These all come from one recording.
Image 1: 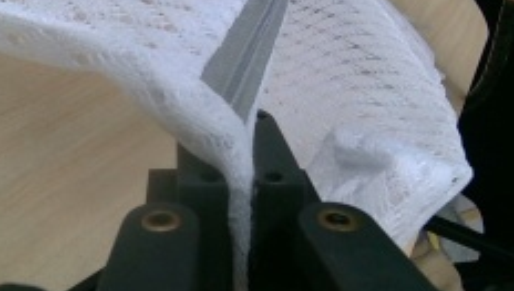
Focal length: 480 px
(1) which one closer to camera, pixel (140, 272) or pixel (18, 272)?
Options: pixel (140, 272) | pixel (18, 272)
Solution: pixel (140, 272)
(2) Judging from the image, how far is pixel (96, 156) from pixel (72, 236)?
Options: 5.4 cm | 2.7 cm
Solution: 2.7 cm
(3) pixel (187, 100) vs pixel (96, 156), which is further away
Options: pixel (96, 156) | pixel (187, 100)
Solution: pixel (96, 156)
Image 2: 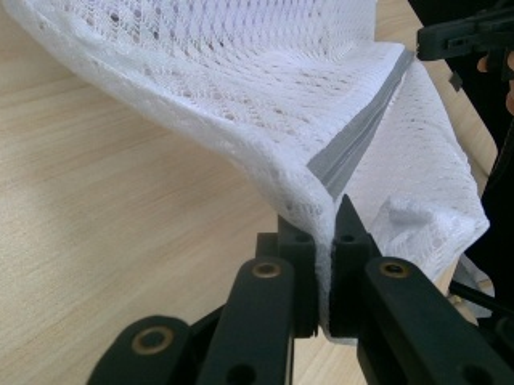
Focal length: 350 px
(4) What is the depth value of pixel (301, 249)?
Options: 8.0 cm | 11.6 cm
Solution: 8.0 cm
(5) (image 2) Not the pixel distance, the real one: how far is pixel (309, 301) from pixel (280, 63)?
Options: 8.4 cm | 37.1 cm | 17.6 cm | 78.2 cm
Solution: 17.6 cm
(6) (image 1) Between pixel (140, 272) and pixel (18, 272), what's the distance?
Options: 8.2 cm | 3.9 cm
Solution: 8.2 cm
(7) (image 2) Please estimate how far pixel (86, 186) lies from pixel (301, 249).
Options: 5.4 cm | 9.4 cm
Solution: 9.4 cm
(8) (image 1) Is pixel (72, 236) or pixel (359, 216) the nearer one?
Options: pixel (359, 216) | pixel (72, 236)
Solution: pixel (359, 216)
